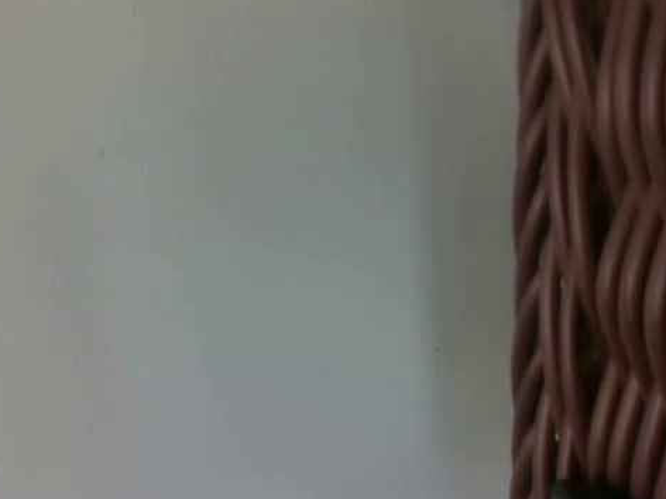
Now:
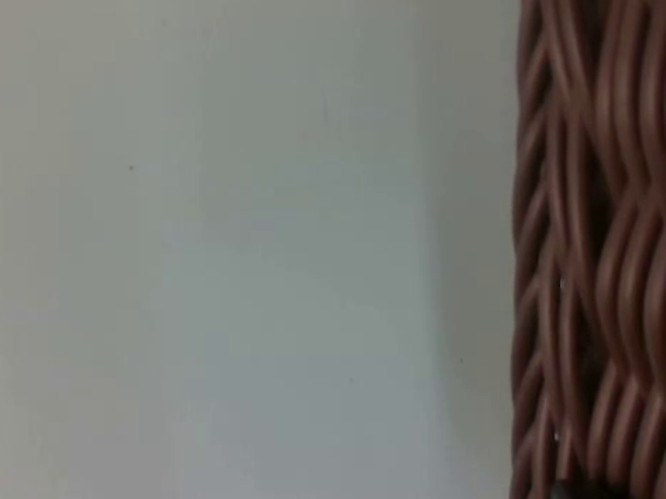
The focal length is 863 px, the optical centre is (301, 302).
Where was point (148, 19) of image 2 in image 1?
[121, 1]
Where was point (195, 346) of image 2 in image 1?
[168, 333]
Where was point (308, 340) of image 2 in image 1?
[283, 328]
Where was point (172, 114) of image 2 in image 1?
[145, 99]
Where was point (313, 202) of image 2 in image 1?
[289, 189]
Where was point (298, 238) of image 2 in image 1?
[273, 226]
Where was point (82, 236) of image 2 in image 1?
[53, 221]
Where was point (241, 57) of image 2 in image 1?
[216, 41]
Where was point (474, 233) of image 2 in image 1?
[450, 222]
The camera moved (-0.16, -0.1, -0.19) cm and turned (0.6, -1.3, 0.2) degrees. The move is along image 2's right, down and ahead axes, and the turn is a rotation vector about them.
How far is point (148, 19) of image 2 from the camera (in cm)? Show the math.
Match in image 1: (121, 1)
Lens distortion: small
Without the rotation = (121, 1) rotated by (-0.6, 1.3, -0.2) degrees = (141, 13)
Shift in x = 141 - 148 = -7 px, too small to triangulate
Depth by eye ≈ 24.4 cm
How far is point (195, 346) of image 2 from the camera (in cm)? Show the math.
Match in image 1: (168, 333)
Lens distortion: small
Without the rotation = (168, 333) rotated by (-0.6, 1.3, -0.2) degrees = (188, 342)
Shift in x = 188 - 195 = -7 px, too small to triangulate
Depth by eye ≈ 26.5 cm
